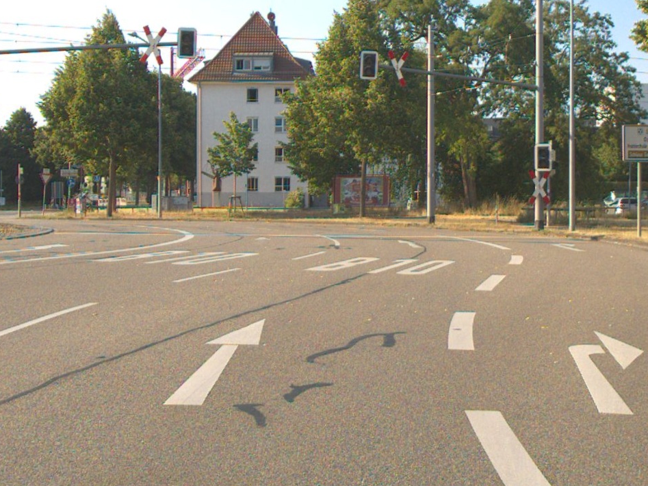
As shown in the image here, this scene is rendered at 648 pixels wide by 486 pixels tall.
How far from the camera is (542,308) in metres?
14.0

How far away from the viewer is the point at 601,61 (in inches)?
2681

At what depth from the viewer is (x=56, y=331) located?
1138cm

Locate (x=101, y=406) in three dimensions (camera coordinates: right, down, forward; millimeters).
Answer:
(-1534, 1075, 7710)

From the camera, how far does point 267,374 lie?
30.0 feet

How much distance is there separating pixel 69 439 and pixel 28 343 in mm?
3961

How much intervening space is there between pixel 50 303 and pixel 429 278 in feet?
22.7

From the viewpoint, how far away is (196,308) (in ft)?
45.0

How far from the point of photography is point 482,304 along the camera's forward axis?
14.5 metres

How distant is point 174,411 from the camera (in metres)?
7.65

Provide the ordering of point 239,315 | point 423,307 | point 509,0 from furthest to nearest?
1. point 509,0
2. point 423,307
3. point 239,315

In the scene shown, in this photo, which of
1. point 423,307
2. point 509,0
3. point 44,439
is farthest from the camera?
point 509,0

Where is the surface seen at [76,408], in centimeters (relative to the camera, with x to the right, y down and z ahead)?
(-170, 108, 767)

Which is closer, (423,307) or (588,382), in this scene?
(588,382)

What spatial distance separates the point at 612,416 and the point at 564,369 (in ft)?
6.53

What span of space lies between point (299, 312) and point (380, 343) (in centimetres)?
254

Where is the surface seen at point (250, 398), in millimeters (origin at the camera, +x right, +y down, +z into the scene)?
(-538, 1076, 8112)

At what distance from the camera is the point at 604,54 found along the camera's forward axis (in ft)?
231

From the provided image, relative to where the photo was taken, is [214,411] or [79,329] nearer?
[214,411]

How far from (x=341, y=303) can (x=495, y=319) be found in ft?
8.11

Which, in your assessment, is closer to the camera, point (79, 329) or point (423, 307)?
point (79, 329)

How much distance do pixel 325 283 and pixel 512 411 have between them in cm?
969

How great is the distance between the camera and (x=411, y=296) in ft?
50.5
